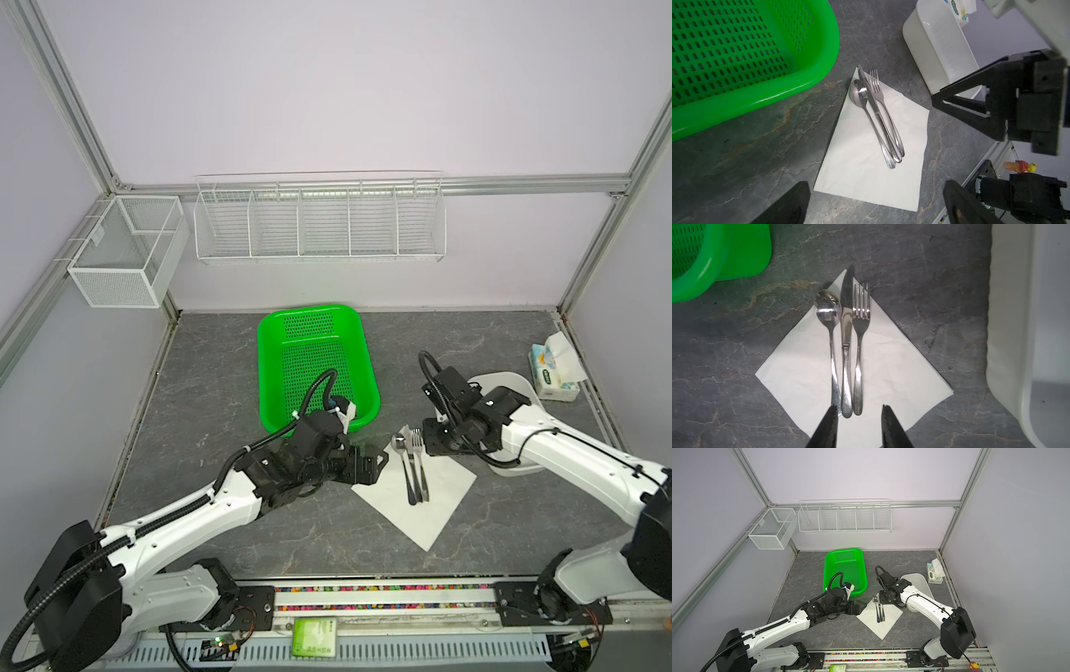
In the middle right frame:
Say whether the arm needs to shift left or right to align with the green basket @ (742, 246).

left

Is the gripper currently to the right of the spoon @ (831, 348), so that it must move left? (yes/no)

yes

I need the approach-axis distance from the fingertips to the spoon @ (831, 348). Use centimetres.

10.9 cm

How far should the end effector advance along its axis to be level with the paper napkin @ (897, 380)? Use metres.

0.085 m

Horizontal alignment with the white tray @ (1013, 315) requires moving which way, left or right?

right

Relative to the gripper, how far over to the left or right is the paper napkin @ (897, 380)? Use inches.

right: 2.1 in

